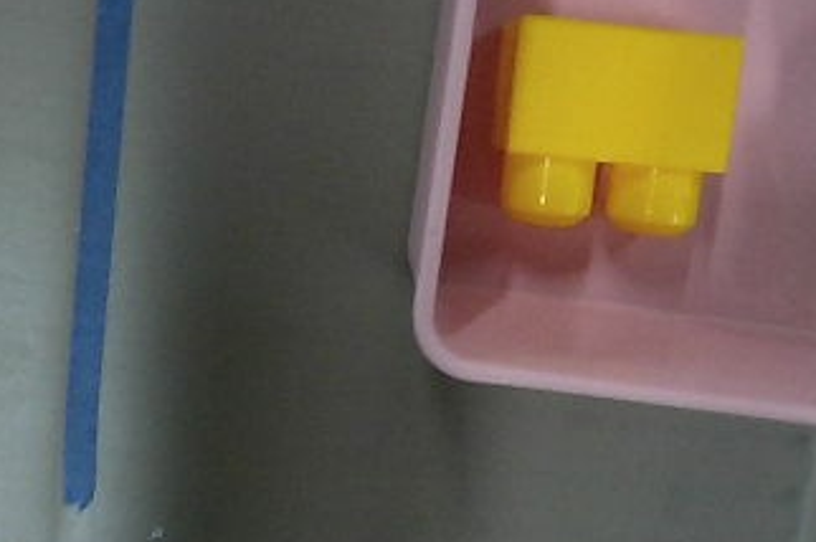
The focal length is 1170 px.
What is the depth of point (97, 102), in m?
0.35
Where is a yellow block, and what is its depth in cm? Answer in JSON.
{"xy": [596, 94], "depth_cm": 32.6}
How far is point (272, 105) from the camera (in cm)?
35.2
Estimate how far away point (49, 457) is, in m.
0.36
